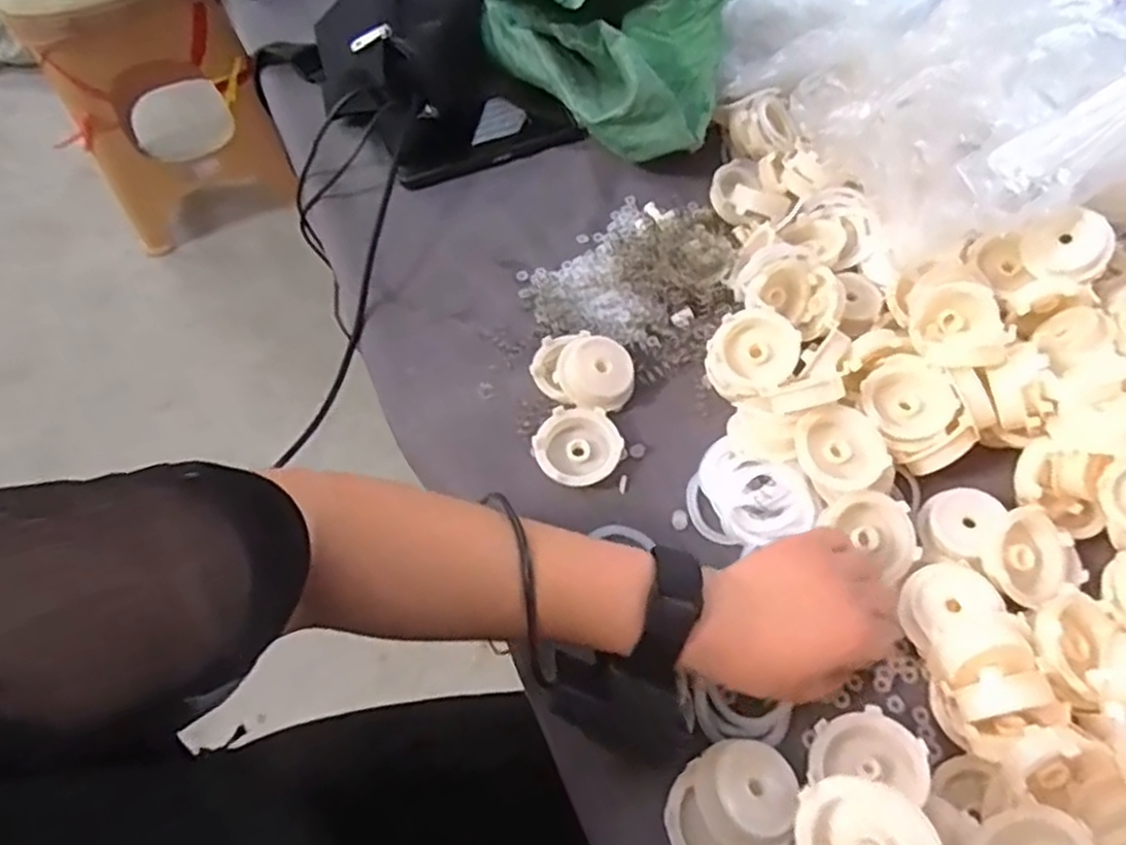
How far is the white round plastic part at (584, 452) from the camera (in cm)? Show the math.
Edge pixels: (530, 446), (625, 446)
True span ~ 6.1 cm
Apparent span = 625 - 530 = 95 px
Focal length ~ 760 px
Distance from the camera = focal length * true span / apparent span = 760 * 6.1 / 95 = 48.8 cm
